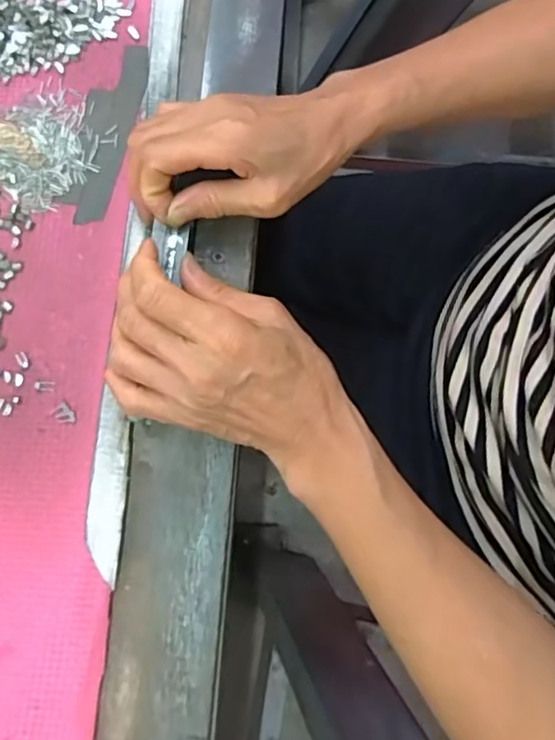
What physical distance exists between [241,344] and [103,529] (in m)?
0.138

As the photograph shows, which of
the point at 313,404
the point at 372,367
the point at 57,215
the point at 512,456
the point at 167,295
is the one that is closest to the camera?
the point at 167,295

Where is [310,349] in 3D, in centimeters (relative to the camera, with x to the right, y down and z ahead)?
(1.6, -1.4, 32.6)

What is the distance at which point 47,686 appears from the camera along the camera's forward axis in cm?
35.4

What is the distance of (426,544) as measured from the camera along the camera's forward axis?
0.331m

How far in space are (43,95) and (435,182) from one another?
333mm

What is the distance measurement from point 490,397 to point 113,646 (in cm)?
27.2

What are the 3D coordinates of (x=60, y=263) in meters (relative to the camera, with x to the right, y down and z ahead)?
(-0.132, -0.065, 0.353)

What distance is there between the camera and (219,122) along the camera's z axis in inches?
11.32

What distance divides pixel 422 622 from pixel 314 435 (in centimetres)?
9.8

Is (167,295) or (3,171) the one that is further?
(3,171)

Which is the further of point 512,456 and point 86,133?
point 512,456

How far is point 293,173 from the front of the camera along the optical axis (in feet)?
1.007

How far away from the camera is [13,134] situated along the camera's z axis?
35.0 cm

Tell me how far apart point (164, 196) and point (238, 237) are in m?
0.065

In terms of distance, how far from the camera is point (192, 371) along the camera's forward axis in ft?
0.992

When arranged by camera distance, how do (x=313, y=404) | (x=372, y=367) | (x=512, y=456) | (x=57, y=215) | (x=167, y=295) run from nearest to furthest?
(x=167, y=295) < (x=313, y=404) < (x=57, y=215) < (x=512, y=456) < (x=372, y=367)

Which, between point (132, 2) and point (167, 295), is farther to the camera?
point (132, 2)

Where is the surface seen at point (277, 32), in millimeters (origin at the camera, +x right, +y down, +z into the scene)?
(1, -225, 366)

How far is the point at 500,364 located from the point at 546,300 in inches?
2.07

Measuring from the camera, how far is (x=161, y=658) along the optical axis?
367 mm

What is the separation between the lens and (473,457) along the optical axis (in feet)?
1.439

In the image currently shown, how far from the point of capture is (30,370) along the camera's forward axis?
0.352 metres
